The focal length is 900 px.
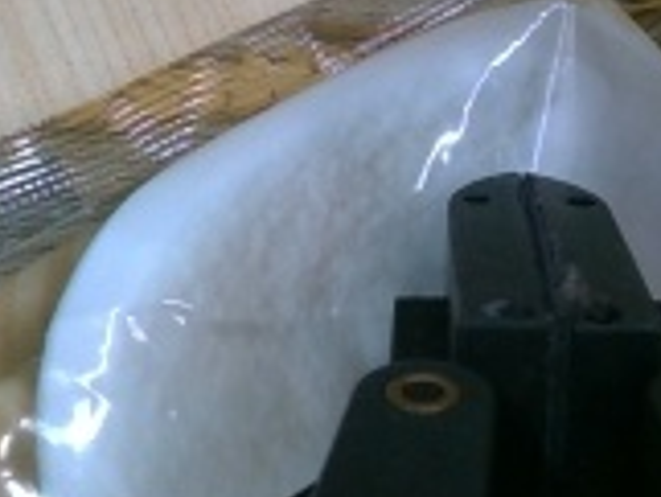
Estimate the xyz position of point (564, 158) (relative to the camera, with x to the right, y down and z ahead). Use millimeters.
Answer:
(30, -12, 113)

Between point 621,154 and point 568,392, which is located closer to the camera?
point 568,392

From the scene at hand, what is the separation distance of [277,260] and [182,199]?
0.49 inches

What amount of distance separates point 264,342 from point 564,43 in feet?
0.179

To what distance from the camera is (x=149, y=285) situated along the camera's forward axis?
9.8cm

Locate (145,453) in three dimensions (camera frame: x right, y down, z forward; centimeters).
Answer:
(-1.9, 2.1, 9.7)

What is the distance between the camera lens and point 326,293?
10.5 centimetres

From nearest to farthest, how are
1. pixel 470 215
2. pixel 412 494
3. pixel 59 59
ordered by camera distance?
pixel 412 494
pixel 470 215
pixel 59 59

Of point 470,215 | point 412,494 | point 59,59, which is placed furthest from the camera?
point 59,59

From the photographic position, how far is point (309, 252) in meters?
0.104

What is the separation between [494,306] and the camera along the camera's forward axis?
78 millimetres

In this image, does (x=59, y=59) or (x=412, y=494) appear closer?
(x=412, y=494)

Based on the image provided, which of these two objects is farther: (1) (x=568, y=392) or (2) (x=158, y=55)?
(2) (x=158, y=55)

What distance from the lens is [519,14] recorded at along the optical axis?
116 mm

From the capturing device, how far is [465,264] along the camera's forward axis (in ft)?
0.281

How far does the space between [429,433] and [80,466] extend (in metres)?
0.045

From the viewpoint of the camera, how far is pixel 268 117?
0.109 metres

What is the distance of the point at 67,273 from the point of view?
11.0 cm

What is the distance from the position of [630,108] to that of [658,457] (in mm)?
60

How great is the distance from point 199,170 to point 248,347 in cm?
2.1

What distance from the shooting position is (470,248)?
0.088 metres

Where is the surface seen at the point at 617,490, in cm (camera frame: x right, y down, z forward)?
(2.4, 2.0, 7.5)

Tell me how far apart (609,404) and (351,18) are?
82mm
